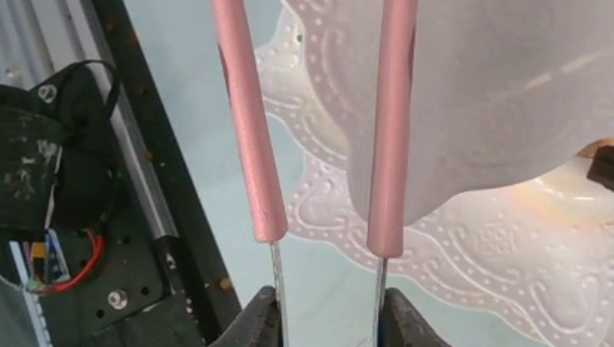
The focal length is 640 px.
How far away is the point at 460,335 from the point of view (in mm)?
391

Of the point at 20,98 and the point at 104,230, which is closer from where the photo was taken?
the point at 20,98

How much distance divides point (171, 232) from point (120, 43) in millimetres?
161

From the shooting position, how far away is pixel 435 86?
16.2 cm

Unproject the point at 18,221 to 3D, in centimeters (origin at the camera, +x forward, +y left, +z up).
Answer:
(36.7, 16.3, -2.8)

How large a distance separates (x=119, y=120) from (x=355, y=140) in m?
0.362

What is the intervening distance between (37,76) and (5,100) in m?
0.156

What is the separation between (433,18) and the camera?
16.5cm

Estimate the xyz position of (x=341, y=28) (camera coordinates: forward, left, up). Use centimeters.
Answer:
(17.0, -0.9, 3.7)

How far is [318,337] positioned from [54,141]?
20.5 cm

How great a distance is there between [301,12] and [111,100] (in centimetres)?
34.7

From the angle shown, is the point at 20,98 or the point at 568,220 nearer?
the point at 568,220

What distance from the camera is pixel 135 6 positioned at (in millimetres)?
513

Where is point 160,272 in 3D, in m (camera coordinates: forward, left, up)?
(0.456, 0.104, -0.071)

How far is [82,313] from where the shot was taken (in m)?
0.471

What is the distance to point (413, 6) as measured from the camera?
11.9cm

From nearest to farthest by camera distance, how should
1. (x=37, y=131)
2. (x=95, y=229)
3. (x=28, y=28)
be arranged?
1. (x=37, y=131)
2. (x=95, y=229)
3. (x=28, y=28)

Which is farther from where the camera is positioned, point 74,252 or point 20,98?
point 74,252

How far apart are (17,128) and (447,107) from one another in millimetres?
288

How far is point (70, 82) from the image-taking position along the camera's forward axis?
1.662 ft

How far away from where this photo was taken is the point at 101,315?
468 mm

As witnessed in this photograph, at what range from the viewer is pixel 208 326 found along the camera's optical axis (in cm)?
44.8

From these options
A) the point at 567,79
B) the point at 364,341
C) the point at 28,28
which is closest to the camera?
the point at 567,79
